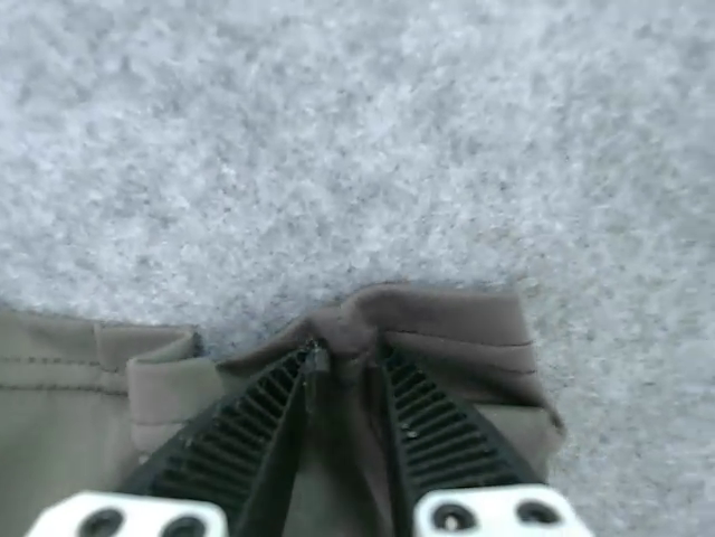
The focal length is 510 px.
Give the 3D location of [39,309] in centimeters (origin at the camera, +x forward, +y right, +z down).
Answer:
(11.9, -7.1, 1.0)

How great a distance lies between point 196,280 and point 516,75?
0.08 metres

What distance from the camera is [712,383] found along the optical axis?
0.13m

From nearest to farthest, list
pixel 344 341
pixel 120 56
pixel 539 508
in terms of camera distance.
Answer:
1. pixel 539 508
2. pixel 120 56
3. pixel 344 341

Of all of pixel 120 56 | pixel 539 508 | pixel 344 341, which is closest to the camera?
pixel 539 508

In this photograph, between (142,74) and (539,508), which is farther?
(142,74)

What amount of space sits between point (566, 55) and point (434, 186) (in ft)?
0.11

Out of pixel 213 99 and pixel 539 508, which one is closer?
pixel 539 508

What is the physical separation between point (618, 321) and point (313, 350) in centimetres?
7.3

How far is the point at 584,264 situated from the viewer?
0.378 feet

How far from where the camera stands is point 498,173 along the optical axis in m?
0.11

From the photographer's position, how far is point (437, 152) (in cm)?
10.4

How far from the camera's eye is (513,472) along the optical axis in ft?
0.27

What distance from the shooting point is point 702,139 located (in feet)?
0.34

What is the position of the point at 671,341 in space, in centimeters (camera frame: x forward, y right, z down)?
(12.4, 7.9, 1.9)

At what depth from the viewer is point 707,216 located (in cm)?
11.1

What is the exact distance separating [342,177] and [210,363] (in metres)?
0.05

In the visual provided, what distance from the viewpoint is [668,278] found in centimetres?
11.7

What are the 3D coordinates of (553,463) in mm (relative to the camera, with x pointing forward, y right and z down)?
(139, 57, 54)

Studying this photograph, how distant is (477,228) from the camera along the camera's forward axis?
4.39 inches

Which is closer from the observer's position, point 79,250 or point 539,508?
point 539,508

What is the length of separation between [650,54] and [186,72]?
8.9 centimetres

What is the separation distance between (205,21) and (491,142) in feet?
0.20
